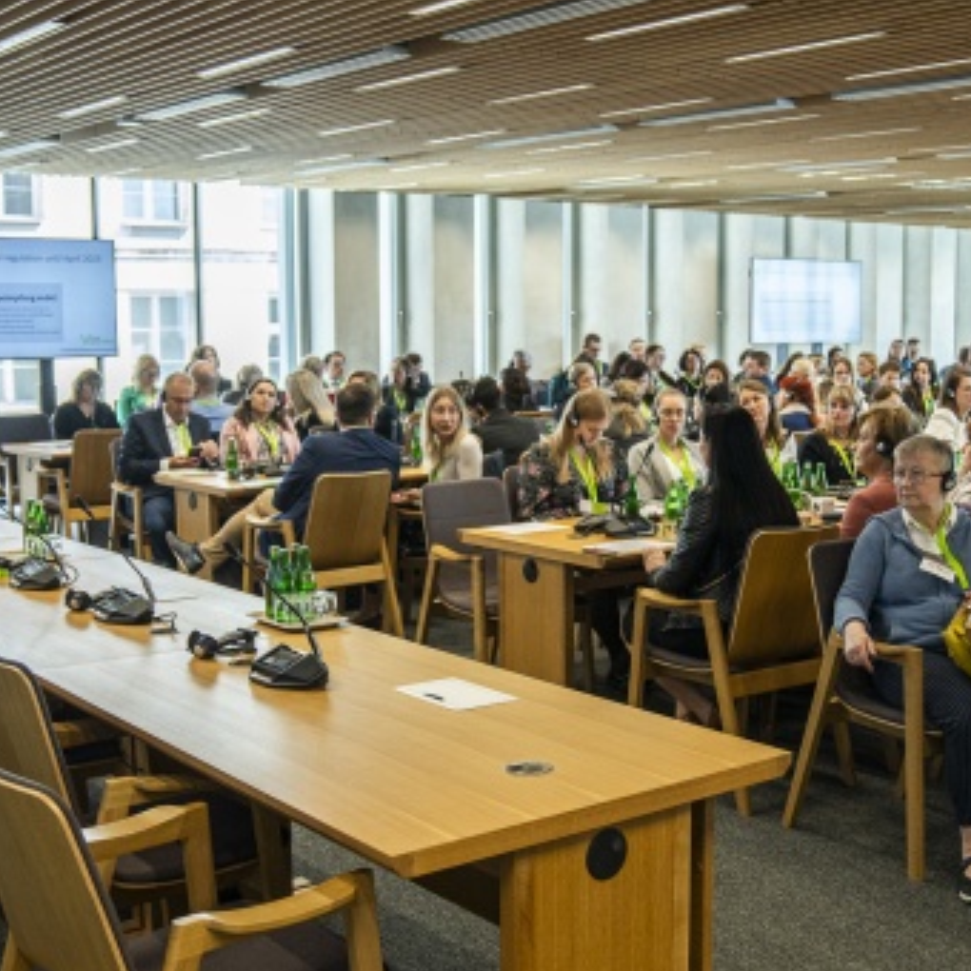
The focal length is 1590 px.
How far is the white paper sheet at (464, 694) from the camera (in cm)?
346.5
